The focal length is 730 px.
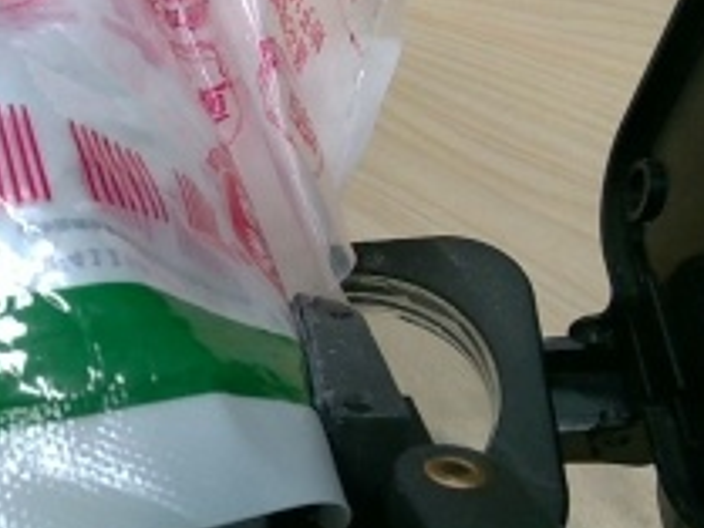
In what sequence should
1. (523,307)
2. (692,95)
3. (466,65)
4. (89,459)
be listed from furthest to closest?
1. (466,65)
2. (523,307)
3. (692,95)
4. (89,459)

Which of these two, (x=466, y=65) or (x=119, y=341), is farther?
(x=466, y=65)

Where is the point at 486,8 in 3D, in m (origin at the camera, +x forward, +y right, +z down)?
(0.367, 0.061, -0.120)

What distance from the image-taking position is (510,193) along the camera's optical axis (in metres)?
0.282

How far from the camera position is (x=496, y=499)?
0.069 metres

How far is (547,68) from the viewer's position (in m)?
0.330

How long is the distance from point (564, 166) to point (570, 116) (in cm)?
3.0

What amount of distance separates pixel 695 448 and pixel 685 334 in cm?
1.7

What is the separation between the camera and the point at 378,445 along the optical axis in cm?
8.0

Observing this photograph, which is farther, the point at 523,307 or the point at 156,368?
the point at 523,307

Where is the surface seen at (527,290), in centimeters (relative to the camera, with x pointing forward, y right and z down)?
(14.6, 3.2, 0.5)

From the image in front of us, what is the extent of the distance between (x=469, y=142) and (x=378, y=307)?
6.44 inches

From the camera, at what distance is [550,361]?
137 millimetres

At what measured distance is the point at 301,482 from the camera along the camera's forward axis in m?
0.072

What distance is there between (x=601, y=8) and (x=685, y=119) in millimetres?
255

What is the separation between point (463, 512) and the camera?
6.7 centimetres

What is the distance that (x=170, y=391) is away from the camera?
0.236ft

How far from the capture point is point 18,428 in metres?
0.067

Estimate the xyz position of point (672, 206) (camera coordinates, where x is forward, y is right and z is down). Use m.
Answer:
(0.125, 0.049, -0.009)

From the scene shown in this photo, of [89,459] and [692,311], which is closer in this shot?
[89,459]

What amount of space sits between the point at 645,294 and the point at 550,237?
139mm

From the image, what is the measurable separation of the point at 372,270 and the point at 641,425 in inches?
2.25

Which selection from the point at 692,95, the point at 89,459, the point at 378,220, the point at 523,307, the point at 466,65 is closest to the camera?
the point at 89,459
